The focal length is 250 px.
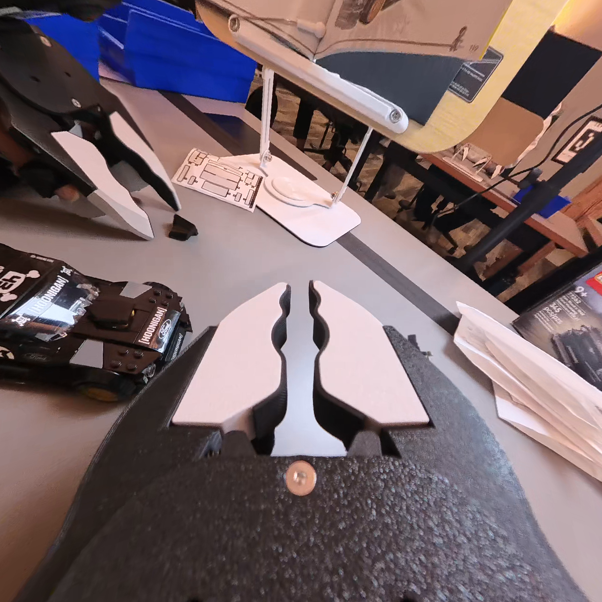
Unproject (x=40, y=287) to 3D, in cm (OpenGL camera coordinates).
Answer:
(-14.4, 0.7, -14.0)

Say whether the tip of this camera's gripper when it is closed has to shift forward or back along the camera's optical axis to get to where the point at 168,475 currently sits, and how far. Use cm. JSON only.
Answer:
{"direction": "back", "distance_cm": 9.4}

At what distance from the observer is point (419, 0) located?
15.9cm

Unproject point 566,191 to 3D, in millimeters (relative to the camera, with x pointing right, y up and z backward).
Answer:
(2367, 981, -2255)

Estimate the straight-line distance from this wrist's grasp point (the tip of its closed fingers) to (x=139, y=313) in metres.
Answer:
0.106

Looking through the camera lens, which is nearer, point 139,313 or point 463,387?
point 139,313

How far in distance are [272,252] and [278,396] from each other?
246 mm

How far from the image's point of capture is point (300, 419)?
186 millimetres

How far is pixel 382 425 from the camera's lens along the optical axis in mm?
63

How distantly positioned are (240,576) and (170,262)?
0.791ft

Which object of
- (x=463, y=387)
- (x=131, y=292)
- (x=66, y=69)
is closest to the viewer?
(x=131, y=292)

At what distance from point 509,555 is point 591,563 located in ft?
0.970

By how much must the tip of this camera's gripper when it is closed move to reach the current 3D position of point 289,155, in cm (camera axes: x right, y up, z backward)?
(-2.3, 29.5, -38.2)

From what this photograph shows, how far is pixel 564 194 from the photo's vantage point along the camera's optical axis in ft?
7.385

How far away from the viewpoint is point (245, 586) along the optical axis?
0.123ft

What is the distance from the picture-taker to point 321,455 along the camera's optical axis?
176 mm

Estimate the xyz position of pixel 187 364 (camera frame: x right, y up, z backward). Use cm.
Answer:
(-3.6, -2.0, -7.9)

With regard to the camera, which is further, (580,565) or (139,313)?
(580,565)

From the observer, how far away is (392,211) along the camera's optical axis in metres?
2.542

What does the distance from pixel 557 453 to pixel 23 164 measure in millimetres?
533

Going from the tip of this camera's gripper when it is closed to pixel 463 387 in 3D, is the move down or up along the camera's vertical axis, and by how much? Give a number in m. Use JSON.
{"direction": "down", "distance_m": 0.100}

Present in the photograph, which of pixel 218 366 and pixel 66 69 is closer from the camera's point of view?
pixel 218 366

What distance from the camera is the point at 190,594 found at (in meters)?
0.037

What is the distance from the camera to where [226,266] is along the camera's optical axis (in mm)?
260

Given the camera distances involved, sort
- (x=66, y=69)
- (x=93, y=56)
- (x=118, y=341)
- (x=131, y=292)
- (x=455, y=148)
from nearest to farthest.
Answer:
(x=118, y=341) < (x=131, y=292) < (x=66, y=69) < (x=93, y=56) < (x=455, y=148)

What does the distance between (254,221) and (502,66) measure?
28.8 cm

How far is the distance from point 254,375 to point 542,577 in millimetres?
67
